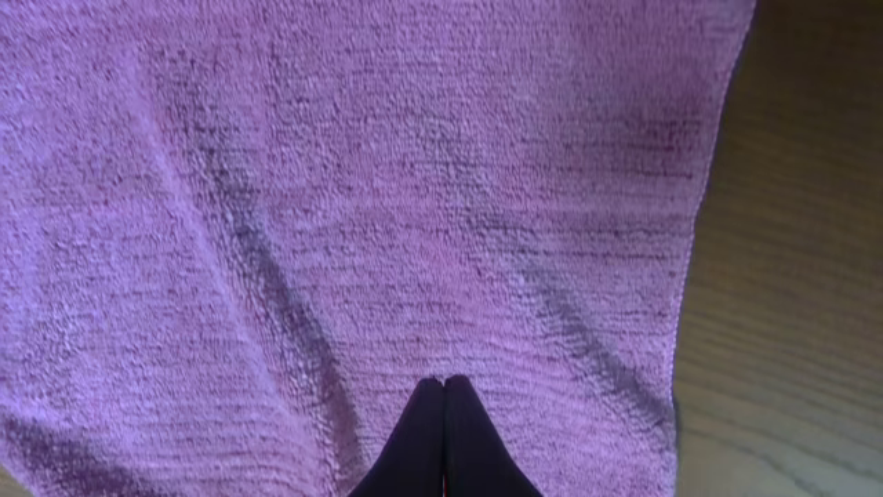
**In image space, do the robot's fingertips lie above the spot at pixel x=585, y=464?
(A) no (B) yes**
(B)

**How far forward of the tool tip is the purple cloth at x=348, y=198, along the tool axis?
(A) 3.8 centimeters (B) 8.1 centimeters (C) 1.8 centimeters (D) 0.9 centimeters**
(B)

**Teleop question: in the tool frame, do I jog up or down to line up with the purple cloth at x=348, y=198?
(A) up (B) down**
(A)

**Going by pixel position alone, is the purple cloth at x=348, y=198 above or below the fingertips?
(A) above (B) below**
(A)

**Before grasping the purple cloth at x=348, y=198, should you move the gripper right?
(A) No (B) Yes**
(A)

